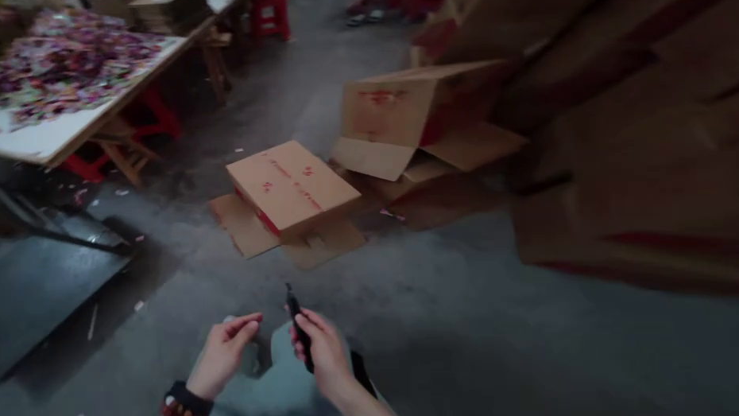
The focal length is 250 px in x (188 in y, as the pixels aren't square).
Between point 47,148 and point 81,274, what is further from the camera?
point 81,274

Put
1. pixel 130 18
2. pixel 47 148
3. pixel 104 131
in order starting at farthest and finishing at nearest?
pixel 130 18
pixel 104 131
pixel 47 148

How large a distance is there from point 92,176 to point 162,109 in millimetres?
739

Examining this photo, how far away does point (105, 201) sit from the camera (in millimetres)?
987

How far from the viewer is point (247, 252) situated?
1.143 meters

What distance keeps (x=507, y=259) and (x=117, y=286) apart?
183.9 centimetres

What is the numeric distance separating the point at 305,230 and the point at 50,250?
50.61 inches

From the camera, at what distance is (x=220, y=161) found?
4.218ft

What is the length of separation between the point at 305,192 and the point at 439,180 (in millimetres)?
596

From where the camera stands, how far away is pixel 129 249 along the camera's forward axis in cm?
81.6

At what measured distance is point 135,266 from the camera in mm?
920

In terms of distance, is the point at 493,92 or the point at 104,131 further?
the point at 493,92

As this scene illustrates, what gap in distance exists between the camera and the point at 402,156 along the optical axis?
118.1 centimetres

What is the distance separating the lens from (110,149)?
2.529 ft

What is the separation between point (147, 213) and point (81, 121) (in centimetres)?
73.6

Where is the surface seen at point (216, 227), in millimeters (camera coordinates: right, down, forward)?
(-713, 153, 1134)

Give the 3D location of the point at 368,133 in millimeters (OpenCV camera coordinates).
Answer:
(7, -421, 1185)

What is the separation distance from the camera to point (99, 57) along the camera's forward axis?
619 mm

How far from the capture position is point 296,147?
43.51 inches

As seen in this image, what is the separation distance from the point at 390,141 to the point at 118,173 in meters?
1.581

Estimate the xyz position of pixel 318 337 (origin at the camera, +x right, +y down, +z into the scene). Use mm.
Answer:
(-67, 234, 378)

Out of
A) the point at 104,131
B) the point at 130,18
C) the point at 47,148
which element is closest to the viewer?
the point at 47,148
